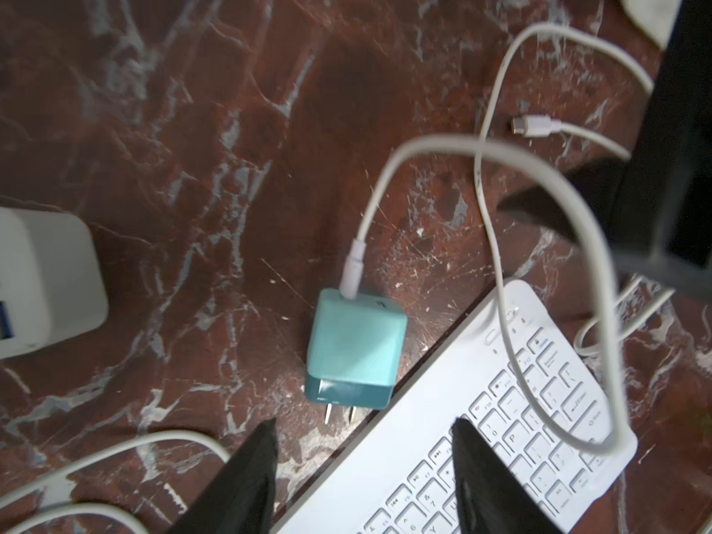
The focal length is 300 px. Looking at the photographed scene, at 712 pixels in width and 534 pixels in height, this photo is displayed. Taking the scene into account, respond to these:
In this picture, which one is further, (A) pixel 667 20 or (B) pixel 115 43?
(A) pixel 667 20

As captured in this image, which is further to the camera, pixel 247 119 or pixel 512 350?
pixel 512 350

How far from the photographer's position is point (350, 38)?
0.151 metres

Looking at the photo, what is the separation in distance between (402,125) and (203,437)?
178 mm

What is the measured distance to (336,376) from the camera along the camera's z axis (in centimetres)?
13.4

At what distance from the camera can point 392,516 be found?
16.7cm

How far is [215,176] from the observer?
14.4cm

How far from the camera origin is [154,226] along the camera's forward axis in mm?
141

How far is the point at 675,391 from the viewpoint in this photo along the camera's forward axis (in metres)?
0.205

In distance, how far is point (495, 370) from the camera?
0.570 feet

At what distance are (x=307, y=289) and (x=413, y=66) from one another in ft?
0.405

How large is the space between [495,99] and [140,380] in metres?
0.227

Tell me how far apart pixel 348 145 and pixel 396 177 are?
2.9cm

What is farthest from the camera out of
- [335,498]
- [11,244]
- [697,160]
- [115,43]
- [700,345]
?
[700,345]

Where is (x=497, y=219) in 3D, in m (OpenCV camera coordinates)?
(0.083, -0.026, 0.172)

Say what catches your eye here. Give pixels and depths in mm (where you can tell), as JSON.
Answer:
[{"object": "white cable", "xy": [540, 171]}, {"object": "teal charger", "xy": [355, 346], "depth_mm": 133}, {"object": "loose plug", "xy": [536, 126], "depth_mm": 165}]

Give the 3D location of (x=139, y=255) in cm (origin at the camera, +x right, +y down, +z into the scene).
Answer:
(-9.9, -0.5, 14.1)

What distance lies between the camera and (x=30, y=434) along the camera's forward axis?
13.8 cm
